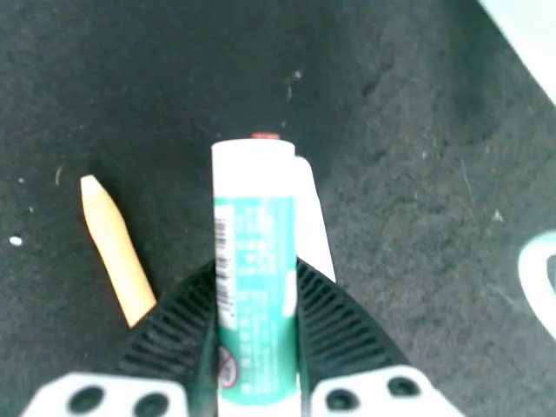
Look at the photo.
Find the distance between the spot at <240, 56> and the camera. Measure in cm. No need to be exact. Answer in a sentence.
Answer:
The estimated depth of the spot at <240, 56> from the camera is 15 cm.
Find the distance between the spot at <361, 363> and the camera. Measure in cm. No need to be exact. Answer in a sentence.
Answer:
The estimated depth of the spot at <361, 363> from the camera is 9 cm.
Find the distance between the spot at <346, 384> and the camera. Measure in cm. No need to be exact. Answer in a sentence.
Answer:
The estimated depth of the spot at <346, 384> from the camera is 8 cm.
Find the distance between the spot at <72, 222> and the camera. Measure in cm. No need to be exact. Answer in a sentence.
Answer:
The estimated depth of the spot at <72, 222> from the camera is 16 cm.
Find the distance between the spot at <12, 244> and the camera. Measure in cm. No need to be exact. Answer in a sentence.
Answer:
The estimated depth of the spot at <12, 244> from the camera is 15 cm.
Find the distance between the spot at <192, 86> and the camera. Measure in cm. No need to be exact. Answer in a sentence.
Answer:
The estimated depth of the spot at <192, 86> from the camera is 15 cm.
